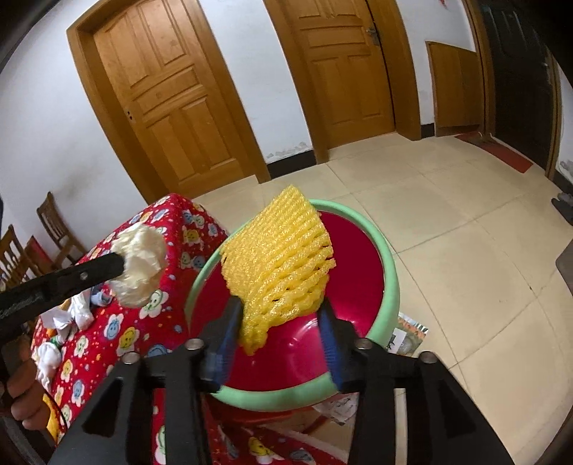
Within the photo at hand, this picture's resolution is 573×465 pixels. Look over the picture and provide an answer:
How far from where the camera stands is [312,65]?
3.984 feet

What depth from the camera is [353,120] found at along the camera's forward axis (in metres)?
1.551

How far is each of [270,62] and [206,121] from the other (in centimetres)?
64.2

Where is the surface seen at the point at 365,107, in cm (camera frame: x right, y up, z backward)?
(69.2, 114.4, -148.2)

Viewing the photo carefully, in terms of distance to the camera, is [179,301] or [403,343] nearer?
[179,301]

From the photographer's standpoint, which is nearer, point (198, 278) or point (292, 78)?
point (198, 278)

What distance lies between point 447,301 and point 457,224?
43.3 cm

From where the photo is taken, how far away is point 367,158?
142.4 cm

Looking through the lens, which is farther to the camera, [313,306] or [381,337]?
[381,337]

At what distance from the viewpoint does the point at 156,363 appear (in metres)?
0.066

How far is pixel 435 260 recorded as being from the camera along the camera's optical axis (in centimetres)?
72.2

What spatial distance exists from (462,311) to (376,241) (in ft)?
2.196

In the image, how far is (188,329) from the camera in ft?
0.624

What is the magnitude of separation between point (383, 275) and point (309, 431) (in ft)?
1.703

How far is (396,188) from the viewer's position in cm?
110.1

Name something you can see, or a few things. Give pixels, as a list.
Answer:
- yellow foam net sleeve (282, 264)
- basin (383, 293)

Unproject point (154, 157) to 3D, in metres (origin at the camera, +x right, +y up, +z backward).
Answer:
(-1.023, 0.704, -1.471)

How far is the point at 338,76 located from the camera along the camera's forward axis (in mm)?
1289
